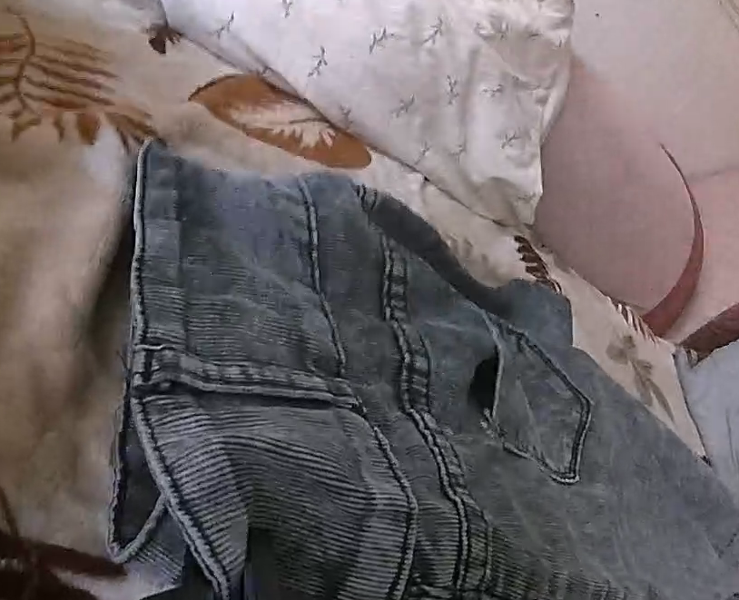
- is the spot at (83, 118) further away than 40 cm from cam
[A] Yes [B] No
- B
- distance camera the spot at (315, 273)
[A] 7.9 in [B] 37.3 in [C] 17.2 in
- A
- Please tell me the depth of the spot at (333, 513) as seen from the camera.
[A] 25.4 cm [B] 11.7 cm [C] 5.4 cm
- B
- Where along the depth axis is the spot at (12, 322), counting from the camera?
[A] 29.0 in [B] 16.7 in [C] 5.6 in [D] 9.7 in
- C
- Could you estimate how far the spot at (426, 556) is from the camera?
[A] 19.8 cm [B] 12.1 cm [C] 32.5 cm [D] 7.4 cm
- B
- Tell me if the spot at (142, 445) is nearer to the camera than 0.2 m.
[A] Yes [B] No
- A
